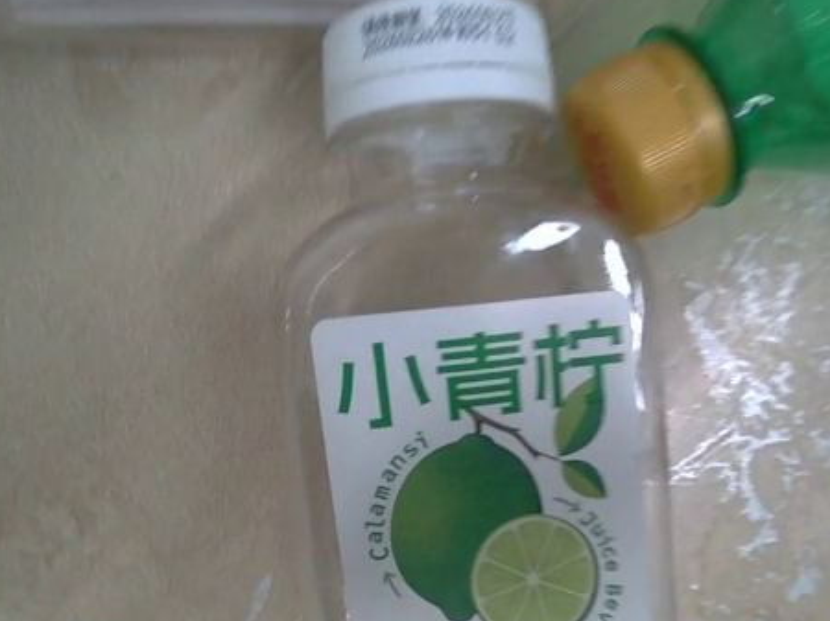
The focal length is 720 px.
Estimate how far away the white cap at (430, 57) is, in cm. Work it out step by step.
Real span ≈ 3.7 cm
Edges: (323, 70), (547, 44)
Span in the image = sqrt((547 - 323)^2 + (70 - 44)^2) = 226 px
Distance = focal length * real span / span in the image = 720 * 3.7 / 226 = 11.8 cm
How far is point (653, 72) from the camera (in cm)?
11.5
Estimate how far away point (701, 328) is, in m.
0.164
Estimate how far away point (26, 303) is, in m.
0.145
